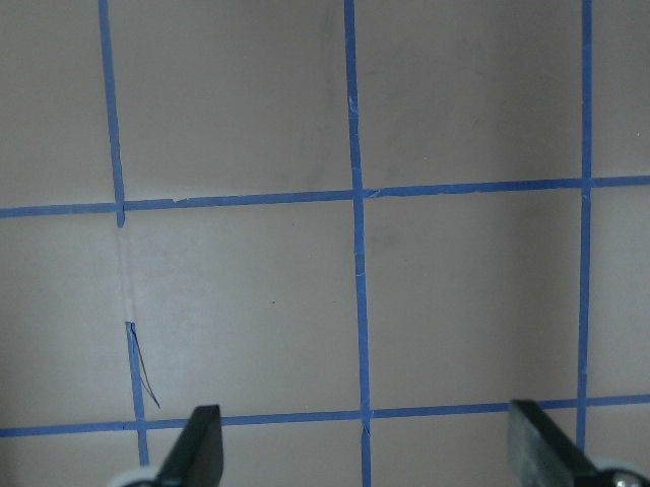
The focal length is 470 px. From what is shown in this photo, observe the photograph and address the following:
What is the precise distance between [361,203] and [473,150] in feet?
0.417

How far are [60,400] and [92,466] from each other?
8.3 centimetres

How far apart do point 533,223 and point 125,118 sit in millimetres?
433

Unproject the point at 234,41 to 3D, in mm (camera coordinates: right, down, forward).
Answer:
(-92, -201, 469)

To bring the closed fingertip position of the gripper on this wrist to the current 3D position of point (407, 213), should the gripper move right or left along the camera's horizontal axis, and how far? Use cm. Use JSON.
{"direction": "right", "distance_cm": 7.2}

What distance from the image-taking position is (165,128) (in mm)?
478

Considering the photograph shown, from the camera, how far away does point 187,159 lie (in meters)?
0.482

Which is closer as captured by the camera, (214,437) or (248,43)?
(214,437)

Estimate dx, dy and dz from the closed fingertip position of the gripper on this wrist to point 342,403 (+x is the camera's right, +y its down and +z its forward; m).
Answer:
(0.005, 0.117, 0.355)

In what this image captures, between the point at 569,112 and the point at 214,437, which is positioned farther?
the point at 569,112

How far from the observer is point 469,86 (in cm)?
47.7

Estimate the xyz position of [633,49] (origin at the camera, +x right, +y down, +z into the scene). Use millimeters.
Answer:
(309, -197, 474)

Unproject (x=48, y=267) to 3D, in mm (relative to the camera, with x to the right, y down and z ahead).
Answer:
(-292, 25, 494)

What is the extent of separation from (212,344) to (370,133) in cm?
27.7

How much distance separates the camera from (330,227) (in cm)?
49.3

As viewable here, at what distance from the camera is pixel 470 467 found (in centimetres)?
52.6

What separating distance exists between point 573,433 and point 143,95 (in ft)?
1.916

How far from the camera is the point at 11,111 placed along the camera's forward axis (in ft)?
1.558

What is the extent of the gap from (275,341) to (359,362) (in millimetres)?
93

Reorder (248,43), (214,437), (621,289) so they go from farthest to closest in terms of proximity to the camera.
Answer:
1. (621,289)
2. (248,43)
3. (214,437)

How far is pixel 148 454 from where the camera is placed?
52.0 centimetres

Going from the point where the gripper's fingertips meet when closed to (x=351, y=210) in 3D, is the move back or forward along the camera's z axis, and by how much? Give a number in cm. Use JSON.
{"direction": "forward", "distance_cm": 33.0}

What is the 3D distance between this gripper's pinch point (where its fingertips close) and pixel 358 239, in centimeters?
34.0

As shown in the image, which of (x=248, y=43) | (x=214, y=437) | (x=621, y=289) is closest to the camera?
(x=214, y=437)

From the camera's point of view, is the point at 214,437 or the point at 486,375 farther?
the point at 486,375

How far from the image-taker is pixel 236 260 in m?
0.496

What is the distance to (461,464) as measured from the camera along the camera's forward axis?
525mm
